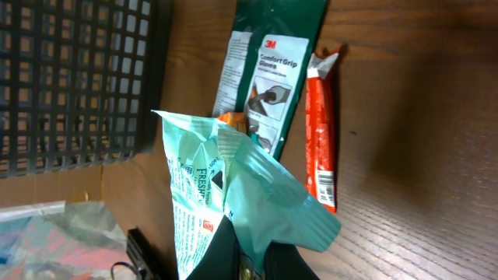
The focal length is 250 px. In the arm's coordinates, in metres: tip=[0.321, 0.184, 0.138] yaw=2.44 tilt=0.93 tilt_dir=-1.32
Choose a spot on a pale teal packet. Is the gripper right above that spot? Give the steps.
Pale teal packet: at (272, 209)
Where the gripper would land: (390, 192)
Offset right in the image ≈ 0.017 m (measured in the arm's xy plane; from this camera angle, the point appears left of the landing spot)
Offset up in the image ≈ 0.011 m (measured in the arm's xy plane; from this camera angle, the point appears below the landing spot)
Image right, in the arm's axes = (cos(yaw), sin(yaw)) = (cos(2.44), sin(2.44)) = (-0.764, 0.645)
Image up, in the arm's axes = (-sin(yaw), cos(yaw)) = (-0.645, -0.764)
Move = offset right * image right + offset up * image up = 0.017 * (-0.764, 0.645) + 0.011 * (-0.645, -0.764) = (-0.020, 0.003) m
New position = tip + move = (0.321, 0.184) + (-0.020, 0.003) = (0.301, 0.187) m
Distance to move = sqrt((-0.020)^2 + 0.003^2) = 0.02022 m
Lined up (within 0.02 m)? 0.02022 >= 0.02, so no
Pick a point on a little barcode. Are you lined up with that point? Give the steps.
Little barcode: at (324, 175)
Where the gripper would land: (390, 192)
Offset right in the image ≈ -0.052 m
Offset up in the image ≈ 0.010 m
Image right, in the arm's axes = (cos(yaw), sin(yaw)) = (cos(2.44), sin(2.44)) = (-0.764, 0.645)
Image up, in the arm's axes = (-sin(yaw), cos(yaw)) = (-0.645, -0.764)
Move = offset right * image right + offset up * image up = -0.052 * (-0.764, 0.645) + 0.010 * (-0.645, -0.764) = (0.033, -0.041) m
New position = tip + move = (0.321, 0.184) + (0.033, -0.041) = (0.354, 0.143) m
Distance to move = sqrt(0.033^2 + (-0.041)^2) = 0.053 m
Lined up (within 0.02 m)? 0.053 >= 0.02, so no
